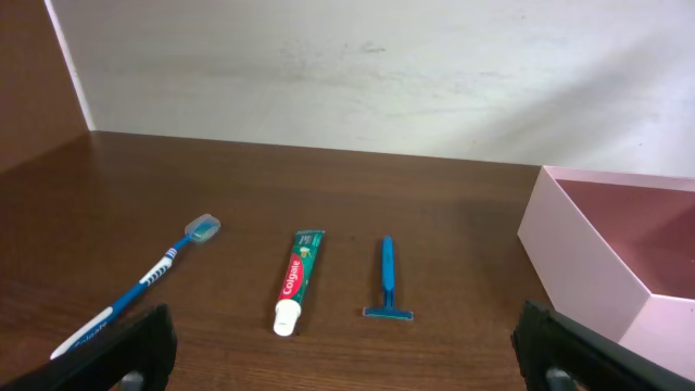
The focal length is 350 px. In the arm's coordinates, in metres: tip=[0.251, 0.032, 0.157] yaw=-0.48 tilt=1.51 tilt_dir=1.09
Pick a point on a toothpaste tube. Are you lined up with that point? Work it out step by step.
Toothpaste tube: at (295, 279)
Spot straight below the gripper: below the picture
Offset right in the picture ≈ -0.039 m
Offset up in the picture ≈ 0.170 m
Picture right, in the arm's axes = (cos(yaw), sin(yaw)) = (cos(-0.48), sin(-0.48)) = (0.887, -0.462)
Picture up, in the arm's axes = (-sin(yaw), cos(yaw)) = (0.462, 0.887)
Move = offset right × picture right + offset up × picture up = -0.039 × (0.887, -0.462) + 0.170 × (0.462, 0.887) = (0.044, 0.169) m
New position = tip + move = (0.251, 0.032) + (0.044, 0.169) = (0.295, 0.201) m
Length of the move = √(0.044² + 0.169²) = 0.175 m
Lined up (within 0.02 m)? 0.175 ≥ 0.02, so no
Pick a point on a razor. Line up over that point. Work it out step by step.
Razor: at (387, 284)
Spot straight below the gripper: below the picture
Offset right in the picture ≈ 0.043 m
Offset up in the picture ≈ 0.173 m
Picture right, in the arm's axes = (cos(yaw), sin(yaw)) = (cos(-0.48), sin(-0.48)) = (0.887, -0.462)
Picture up, in the arm's axes = (-sin(yaw), cos(yaw)) = (0.462, 0.887)
Move = offset right × picture right + offset up × picture up = 0.043 × (0.887, -0.462) + 0.173 × (0.462, 0.887) = (0.118, 0.134) m
New position = tip + move = (0.251, 0.032) + (0.118, 0.134) = (0.369, 0.166) m
Length of the move = √(0.118² + 0.134²) = 0.179 m
Lined up before the move (within 0.02 m)? 0.179 ≥ 0.02, so no
